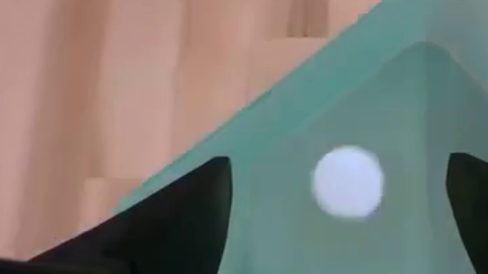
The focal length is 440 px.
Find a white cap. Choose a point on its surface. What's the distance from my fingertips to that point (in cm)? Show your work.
Where the fingertips would meet: pixel (337, 174), depth: about 11.0 cm
White cap: pixel (347, 181), depth: about 23.1 cm
Ahead = object depth - fingertip depth = 23.1 - 11.0 = 12.1 cm
Right of the fingertips: about 1.6 cm
Down from the fingertips: about 2.5 cm
Straight-line distance = sqrt(ahead^2 + right^2 + down^2) = sqrt(12.1^2 + 1.6^2 + 2.5^2) = 12.5 cm
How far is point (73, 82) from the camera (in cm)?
26.5
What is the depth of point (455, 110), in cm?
23.5
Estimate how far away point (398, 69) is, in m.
0.24
